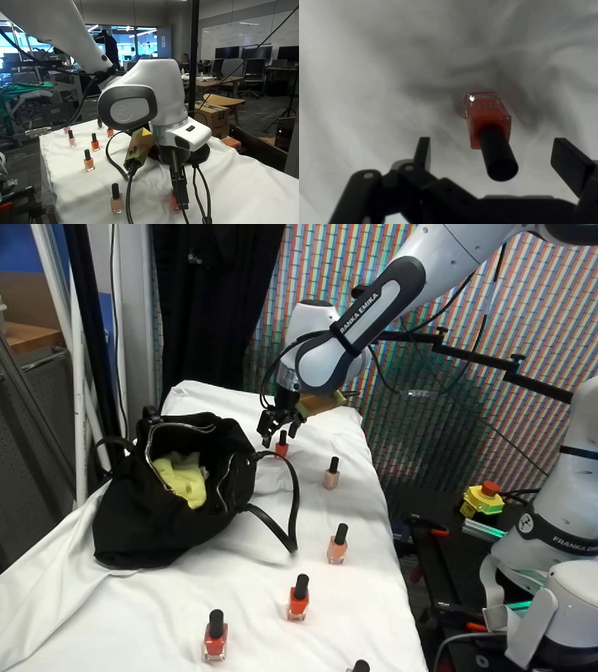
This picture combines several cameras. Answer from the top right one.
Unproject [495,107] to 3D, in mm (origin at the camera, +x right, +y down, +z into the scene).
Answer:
(32, -3, 155)

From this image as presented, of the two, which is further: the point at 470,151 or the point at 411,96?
the point at 470,151

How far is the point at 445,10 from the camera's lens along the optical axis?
0.511 ft

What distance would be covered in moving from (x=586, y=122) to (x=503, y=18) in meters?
0.111

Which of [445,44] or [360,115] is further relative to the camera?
[360,115]

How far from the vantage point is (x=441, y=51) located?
16.7 cm

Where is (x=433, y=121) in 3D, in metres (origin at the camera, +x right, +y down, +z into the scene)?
(-0.013, 0.008, 0.191)

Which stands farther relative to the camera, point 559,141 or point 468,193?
point 559,141

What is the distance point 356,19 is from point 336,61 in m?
0.035

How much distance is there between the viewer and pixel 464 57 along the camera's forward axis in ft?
0.553

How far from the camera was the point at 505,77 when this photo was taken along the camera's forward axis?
0.571ft

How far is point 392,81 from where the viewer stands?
0.580 feet

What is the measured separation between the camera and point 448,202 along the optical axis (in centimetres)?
8.3

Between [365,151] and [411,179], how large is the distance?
0.115 meters

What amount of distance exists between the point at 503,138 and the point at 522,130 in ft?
0.207

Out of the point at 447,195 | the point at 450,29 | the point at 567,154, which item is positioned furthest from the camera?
the point at 450,29

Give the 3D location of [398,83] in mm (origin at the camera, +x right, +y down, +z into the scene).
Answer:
(-39, -22, 178)

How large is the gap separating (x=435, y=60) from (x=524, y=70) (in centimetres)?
6.7

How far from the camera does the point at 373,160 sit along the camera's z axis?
20.9cm

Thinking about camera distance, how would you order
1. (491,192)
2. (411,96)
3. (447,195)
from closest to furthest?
(447,195) < (411,96) < (491,192)

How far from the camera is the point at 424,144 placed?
0.142m

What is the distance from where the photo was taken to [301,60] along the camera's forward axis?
170mm

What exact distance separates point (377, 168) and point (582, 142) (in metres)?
0.186
